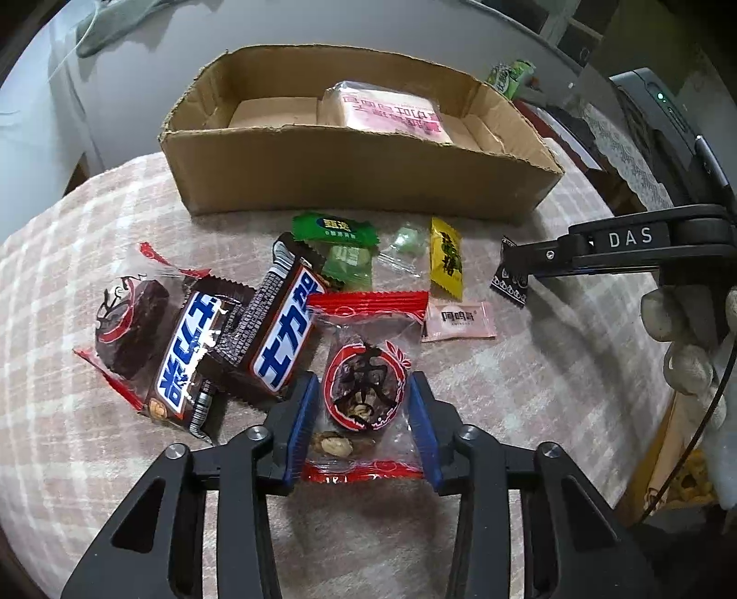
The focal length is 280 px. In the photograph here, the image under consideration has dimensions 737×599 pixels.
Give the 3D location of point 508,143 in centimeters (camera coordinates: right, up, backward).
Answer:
(12.4, 14.0, -19.1)

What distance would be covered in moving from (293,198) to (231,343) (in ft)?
0.28

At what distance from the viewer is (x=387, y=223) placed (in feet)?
0.53

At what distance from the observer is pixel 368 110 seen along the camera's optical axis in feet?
0.49

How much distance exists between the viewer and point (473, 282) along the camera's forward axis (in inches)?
6.32

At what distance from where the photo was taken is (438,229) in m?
0.15

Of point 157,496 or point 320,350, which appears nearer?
point 157,496

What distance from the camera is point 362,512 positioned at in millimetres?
98

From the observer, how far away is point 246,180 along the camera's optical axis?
12.3 cm

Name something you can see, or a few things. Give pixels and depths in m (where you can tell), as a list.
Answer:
- pink candy [460,320]: 0.148 m
- red-edged clear packet [363,392]
- yellow candy [445,257]: 0.150 m

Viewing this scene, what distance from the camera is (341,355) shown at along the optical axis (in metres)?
0.10

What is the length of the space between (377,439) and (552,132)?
0.81 meters

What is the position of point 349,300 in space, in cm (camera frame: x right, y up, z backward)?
(-0.6, 0.3, -11.6)

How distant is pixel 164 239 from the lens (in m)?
0.14

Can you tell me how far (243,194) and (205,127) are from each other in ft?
0.33

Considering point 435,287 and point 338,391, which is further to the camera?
point 435,287

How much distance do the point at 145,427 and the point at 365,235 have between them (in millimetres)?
149

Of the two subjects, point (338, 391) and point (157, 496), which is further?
point (338, 391)
